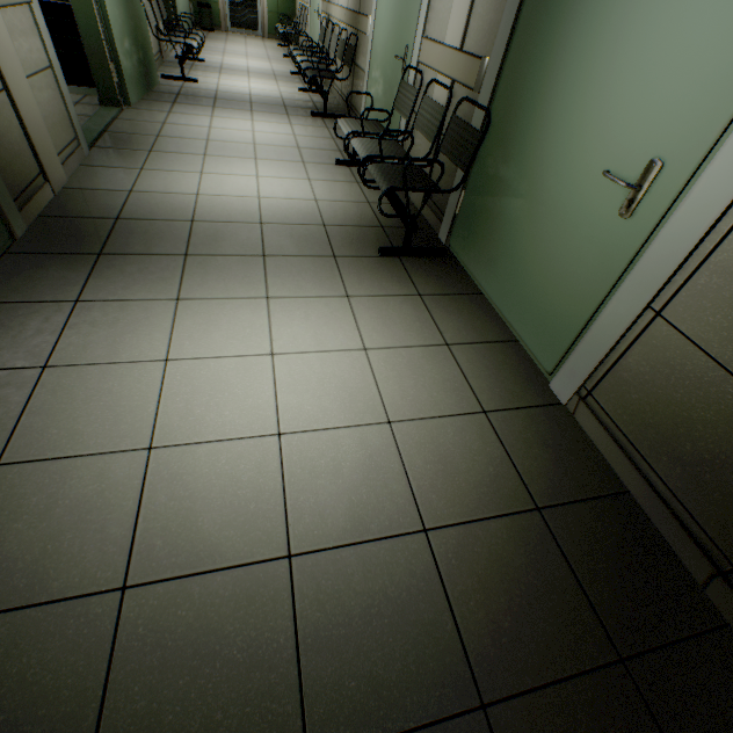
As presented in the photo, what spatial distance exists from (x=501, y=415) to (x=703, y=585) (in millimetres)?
935

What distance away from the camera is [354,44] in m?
5.39

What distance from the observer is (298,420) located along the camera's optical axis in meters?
1.66

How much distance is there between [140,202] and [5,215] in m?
0.87

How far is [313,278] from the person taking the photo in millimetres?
2478

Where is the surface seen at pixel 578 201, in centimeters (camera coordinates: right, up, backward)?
(102, 80, -181)

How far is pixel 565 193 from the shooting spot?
1.88 metres

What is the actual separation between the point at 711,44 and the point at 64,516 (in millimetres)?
2696

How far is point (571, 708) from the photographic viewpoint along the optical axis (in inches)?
42.7

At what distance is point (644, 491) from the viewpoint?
1581 millimetres

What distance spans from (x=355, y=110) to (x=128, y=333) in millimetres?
5284

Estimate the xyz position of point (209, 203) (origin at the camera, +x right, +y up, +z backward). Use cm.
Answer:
(-129, 134, -304)

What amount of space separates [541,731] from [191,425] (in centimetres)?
155

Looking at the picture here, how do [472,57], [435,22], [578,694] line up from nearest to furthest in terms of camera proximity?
[578,694]
[472,57]
[435,22]

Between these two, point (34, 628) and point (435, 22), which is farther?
point (435, 22)

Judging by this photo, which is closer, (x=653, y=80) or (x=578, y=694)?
(x=578, y=694)

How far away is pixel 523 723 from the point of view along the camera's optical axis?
1.05 meters

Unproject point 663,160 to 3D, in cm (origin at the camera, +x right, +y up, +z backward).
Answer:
(113, 78, -142)

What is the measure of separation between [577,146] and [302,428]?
1.86 m

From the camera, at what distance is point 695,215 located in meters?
1.32

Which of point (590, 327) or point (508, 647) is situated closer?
point (508, 647)

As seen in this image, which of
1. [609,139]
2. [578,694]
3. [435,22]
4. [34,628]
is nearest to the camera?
[34,628]

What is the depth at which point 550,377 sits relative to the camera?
6.81ft
